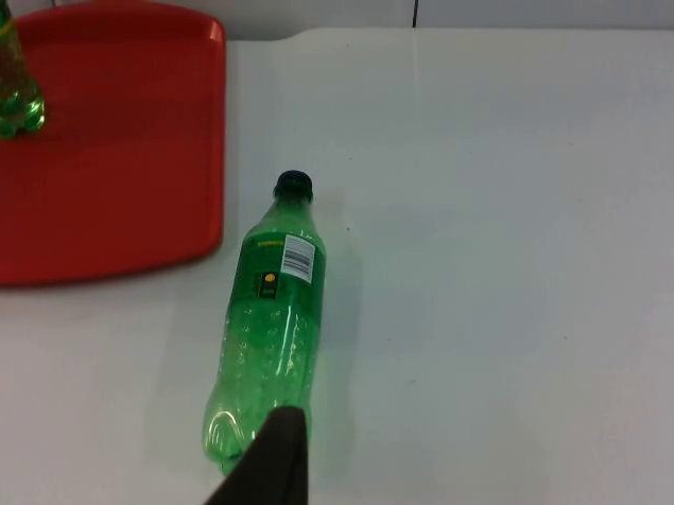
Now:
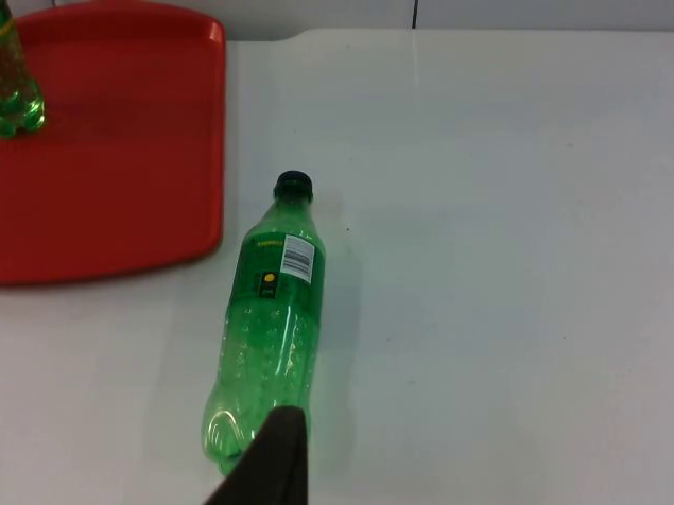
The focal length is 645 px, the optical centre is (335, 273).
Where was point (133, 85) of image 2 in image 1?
[133, 85]
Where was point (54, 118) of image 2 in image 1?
[54, 118]
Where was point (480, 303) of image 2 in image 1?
[481, 303]
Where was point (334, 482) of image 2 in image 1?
[335, 482]
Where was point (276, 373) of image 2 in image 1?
[276, 374]
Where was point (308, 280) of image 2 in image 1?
[308, 280]
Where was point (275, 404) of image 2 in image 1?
[275, 405]
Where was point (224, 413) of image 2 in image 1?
[224, 413]
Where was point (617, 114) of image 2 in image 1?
[618, 112]
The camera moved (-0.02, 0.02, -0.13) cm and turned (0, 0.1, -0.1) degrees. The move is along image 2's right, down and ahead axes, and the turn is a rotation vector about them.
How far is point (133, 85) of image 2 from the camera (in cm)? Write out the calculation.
Match in image 1: (133, 85)
Lens distortion: small
Without the rotation = (133, 85) rotated by (0, -0.1, 0.1) degrees = (132, 85)
Parallax in x = 132 - 133 = -1 px, too small to triangulate
Depth ≈ 65.0 cm
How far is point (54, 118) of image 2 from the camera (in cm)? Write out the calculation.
Match in image 1: (54, 118)
Lens distortion: small
Without the rotation = (54, 118) rotated by (0, -0.1, 0.1) degrees = (53, 117)
Parallax in x = 53 - 54 = -1 px, too small to triangulate
Depth ≈ 61.5 cm
